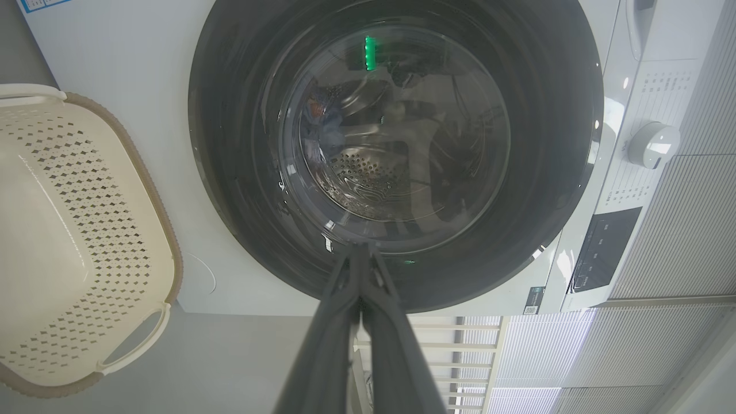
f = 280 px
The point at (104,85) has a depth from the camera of 34cm.
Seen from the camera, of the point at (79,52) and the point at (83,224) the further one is the point at (83,224).
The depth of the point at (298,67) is 33cm.
